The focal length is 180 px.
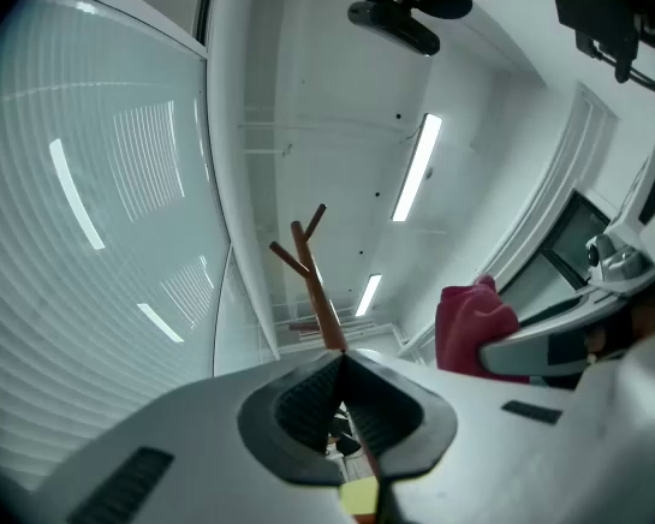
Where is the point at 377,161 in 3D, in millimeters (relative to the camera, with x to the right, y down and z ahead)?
(594, -1213, 1976)

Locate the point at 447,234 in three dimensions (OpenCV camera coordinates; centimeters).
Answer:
(211.3, -48.7, 281.2)

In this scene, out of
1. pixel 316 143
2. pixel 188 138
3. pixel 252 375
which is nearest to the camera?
pixel 252 375

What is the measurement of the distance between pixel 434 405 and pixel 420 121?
102.85 inches

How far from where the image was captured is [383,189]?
2.245 m

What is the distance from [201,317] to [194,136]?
0.768 meters

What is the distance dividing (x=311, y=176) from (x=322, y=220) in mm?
609

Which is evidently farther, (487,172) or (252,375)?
(487,172)

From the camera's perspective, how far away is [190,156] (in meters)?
0.608

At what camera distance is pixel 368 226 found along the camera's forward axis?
8.548ft

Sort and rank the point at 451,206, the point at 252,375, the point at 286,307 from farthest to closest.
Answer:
the point at 286,307 > the point at 451,206 > the point at 252,375

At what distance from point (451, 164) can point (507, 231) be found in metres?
1.202

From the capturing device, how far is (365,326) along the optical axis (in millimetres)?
3974

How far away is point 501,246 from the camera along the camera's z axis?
1736 mm

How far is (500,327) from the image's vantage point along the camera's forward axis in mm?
96

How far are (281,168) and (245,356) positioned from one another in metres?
1.792

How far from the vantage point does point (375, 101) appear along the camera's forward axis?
151.0 cm

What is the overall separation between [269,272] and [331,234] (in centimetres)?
109.5

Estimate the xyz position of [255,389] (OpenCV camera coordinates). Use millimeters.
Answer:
(-29, 51, 61)

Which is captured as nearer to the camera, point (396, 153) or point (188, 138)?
point (188, 138)

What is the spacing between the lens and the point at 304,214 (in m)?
2.245

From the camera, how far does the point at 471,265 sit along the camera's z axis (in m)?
2.408
